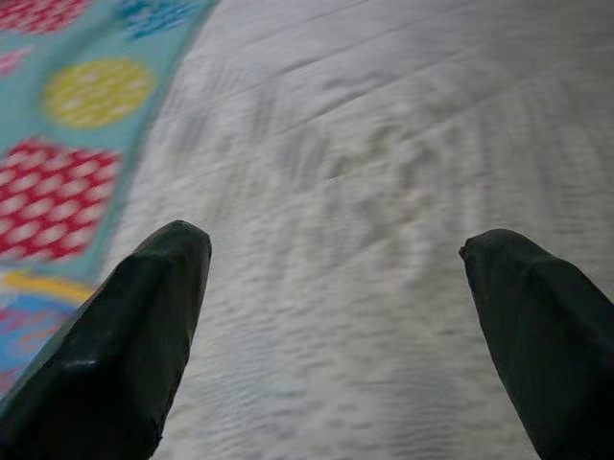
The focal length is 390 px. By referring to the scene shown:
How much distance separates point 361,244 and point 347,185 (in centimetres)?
8.3

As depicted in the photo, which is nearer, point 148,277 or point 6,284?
point 148,277

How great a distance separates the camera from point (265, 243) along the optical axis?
16.49 inches

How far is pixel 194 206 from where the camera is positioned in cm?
44.1

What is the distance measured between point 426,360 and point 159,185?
34.4cm

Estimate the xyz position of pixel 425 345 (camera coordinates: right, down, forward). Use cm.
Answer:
(11.0, 11.2, 36.7)

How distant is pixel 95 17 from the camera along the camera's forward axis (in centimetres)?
61.3

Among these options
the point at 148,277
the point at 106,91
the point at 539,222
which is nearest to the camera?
the point at 148,277

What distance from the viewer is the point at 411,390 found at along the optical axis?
34.5cm

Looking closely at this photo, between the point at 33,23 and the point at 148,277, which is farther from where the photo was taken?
the point at 33,23

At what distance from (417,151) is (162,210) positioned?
322 millimetres

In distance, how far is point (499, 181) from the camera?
0.484 meters

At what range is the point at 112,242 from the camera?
0.411 meters

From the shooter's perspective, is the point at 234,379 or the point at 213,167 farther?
the point at 213,167

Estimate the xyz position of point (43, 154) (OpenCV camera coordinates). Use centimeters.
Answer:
(-31.6, -8.6, 46.1)

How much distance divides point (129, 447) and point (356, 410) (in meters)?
0.307

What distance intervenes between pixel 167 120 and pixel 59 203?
0.167 m

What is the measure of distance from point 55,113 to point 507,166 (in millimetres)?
585

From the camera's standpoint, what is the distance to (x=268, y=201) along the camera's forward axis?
0.449 metres

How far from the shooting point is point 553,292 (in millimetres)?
68

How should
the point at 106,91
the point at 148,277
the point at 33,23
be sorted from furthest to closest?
the point at 33,23, the point at 106,91, the point at 148,277

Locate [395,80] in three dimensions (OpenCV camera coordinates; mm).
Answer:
(129, -218, 580)

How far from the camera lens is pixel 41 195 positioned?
1.419 ft
